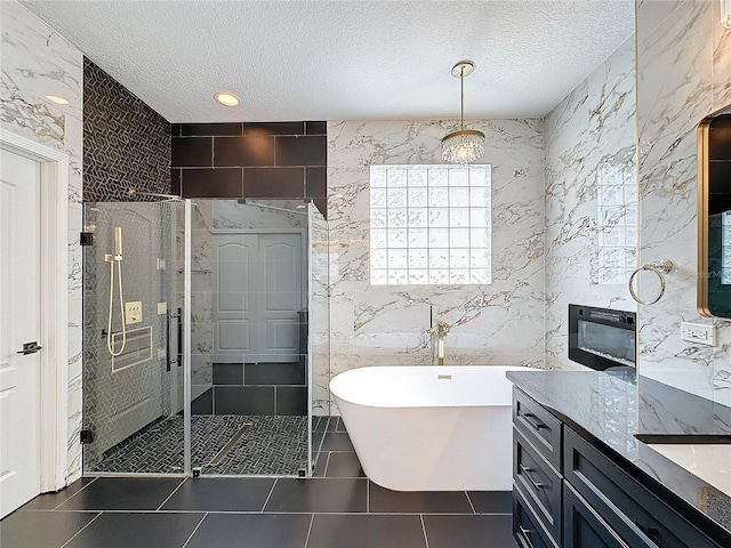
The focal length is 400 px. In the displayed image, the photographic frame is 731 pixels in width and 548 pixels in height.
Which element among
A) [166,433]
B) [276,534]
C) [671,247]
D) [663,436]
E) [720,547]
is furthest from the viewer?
[166,433]

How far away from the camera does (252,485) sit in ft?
8.20

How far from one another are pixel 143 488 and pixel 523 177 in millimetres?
3739

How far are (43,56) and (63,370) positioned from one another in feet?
5.99

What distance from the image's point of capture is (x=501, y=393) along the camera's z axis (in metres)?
3.15

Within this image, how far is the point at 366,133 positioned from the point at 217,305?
1988 millimetres

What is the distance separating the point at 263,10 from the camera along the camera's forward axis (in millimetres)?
2158

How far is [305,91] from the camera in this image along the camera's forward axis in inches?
121

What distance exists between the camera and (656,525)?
0.92 meters

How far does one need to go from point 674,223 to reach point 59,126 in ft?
10.7

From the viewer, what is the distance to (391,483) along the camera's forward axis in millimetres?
2418

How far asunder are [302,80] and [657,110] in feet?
7.21

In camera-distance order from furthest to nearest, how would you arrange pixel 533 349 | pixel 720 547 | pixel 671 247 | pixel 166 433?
pixel 533 349
pixel 166 433
pixel 671 247
pixel 720 547

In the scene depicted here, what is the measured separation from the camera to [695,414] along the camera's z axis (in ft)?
4.31

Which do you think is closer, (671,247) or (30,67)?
(671,247)

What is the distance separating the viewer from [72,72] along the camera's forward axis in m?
2.47

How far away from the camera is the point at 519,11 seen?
85.5 inches

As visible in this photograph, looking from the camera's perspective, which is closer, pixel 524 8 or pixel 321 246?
pixel 524 8

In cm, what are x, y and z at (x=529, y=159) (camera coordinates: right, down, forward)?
(148, -103, 359)

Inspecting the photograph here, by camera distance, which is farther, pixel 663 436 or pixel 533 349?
pixel 533 349

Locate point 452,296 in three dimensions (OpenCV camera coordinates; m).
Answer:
(0.79, 0.20, 3.60)

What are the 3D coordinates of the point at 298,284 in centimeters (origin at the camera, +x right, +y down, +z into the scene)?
(-49, 8, 292)

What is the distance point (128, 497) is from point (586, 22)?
3.83 meters
